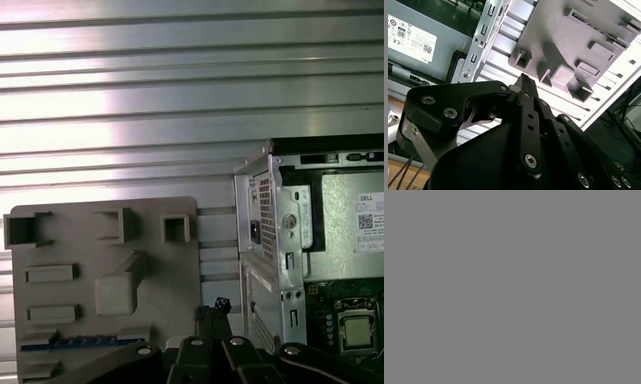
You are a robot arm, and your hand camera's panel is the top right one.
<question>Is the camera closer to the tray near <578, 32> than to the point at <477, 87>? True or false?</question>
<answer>false</answer>
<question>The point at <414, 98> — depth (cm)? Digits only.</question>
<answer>7.2</answer>
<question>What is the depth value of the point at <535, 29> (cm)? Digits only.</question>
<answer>33.0</answer>
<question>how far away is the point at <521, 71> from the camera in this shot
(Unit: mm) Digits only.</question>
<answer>383</answer>
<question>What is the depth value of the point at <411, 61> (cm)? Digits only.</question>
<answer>21.5</answer>
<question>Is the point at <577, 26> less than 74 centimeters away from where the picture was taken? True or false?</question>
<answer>true</answer>
